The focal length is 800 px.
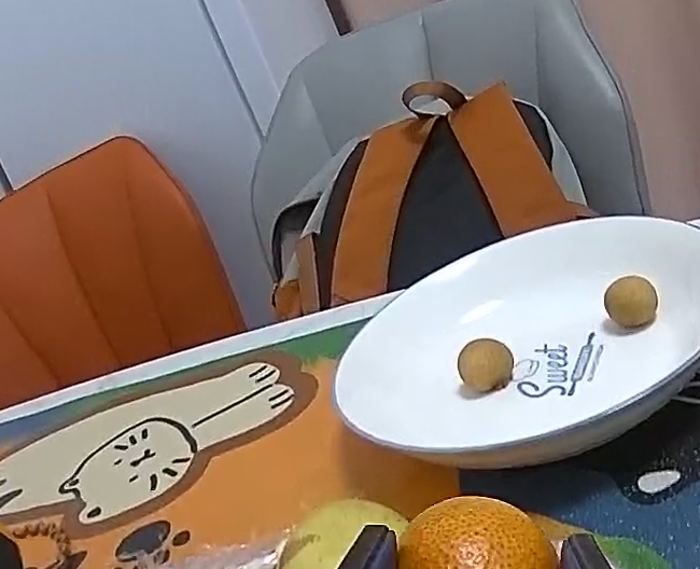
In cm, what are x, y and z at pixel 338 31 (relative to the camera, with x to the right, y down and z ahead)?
(-3.3, -50.0, 154.6)

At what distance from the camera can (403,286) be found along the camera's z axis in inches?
30.14

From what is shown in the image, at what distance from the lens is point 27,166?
4.248 feet

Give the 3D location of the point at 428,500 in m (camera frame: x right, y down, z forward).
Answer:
(0.034, 0.096, 0.348)

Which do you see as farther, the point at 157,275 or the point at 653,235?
the point at 157,275

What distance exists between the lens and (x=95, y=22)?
3.831ft

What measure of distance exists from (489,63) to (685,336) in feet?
1.892

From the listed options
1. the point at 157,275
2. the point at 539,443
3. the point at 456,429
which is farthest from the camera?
the point at 157,275

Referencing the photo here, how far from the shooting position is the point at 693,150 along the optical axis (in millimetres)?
1451

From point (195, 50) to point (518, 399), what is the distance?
0.935 m

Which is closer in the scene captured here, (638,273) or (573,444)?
(573,444)

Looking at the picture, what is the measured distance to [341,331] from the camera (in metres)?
0.556

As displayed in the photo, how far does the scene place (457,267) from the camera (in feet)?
1.537

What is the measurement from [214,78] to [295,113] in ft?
0.852

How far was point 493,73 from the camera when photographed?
0.862m

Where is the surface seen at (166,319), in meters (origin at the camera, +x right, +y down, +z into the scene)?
(-0.278, 0.049, 1.193)

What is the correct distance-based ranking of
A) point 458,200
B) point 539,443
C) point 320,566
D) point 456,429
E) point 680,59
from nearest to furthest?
point 320,566
point 539,443
point 456,429
point 458,200
point 680,59

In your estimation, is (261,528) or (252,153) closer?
(261,528)

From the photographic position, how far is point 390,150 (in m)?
0.859

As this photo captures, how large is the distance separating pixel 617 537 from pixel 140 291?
1.010 meters

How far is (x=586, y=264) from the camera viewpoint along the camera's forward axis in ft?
1.436

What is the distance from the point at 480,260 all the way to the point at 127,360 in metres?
0.880

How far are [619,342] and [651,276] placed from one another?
0.146ft
